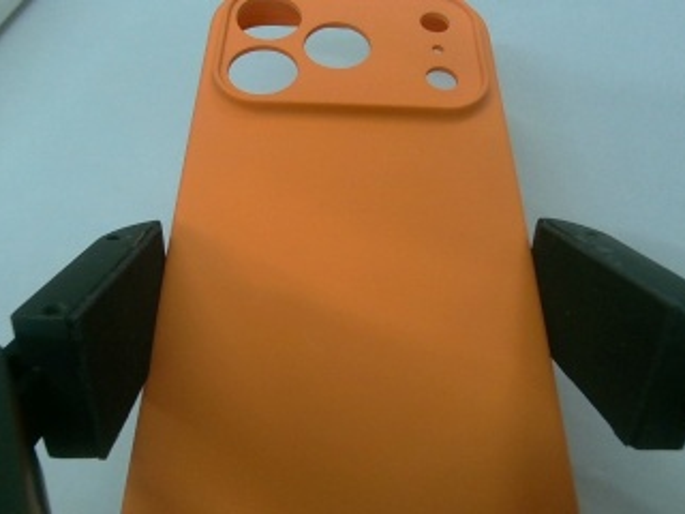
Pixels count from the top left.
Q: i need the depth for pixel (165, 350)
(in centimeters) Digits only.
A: 7.8
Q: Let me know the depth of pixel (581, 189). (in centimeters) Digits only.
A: 13.7
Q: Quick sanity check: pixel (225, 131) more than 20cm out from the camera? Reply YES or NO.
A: NO.
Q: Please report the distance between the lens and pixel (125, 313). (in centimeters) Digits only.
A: 7.0
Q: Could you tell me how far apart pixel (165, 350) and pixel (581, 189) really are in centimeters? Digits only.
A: 12.0
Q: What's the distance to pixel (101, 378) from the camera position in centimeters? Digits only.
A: 6.5
